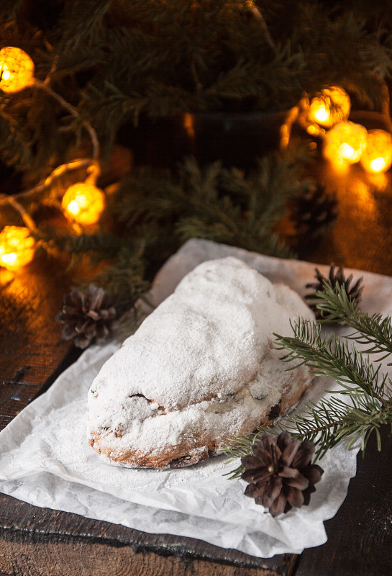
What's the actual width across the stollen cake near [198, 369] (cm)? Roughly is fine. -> about 11 centimetres
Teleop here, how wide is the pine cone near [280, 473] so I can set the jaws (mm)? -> about 54 millimetres
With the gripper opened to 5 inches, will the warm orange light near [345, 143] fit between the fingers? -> yes
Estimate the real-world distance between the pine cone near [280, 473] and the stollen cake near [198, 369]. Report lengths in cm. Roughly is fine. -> about 10 centimetres
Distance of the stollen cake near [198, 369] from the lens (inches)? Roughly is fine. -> about 24 inches
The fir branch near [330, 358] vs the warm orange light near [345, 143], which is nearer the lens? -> the fir branch
